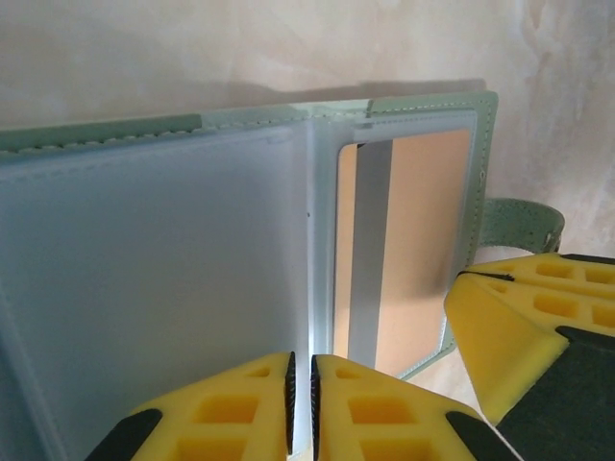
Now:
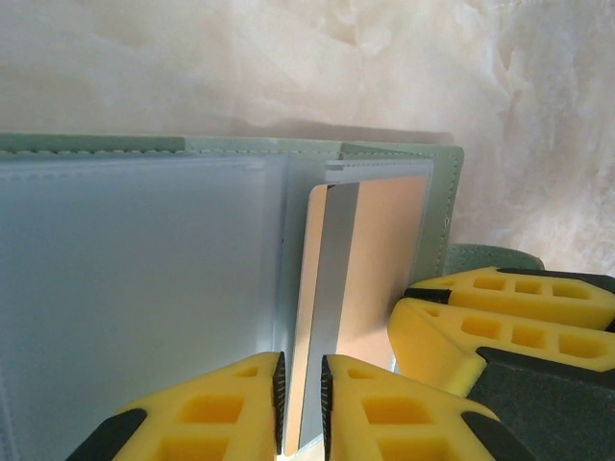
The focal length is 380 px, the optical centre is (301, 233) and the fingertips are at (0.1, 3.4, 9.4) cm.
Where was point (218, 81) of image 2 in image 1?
[213, 45]
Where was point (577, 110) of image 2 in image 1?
[607, 76]
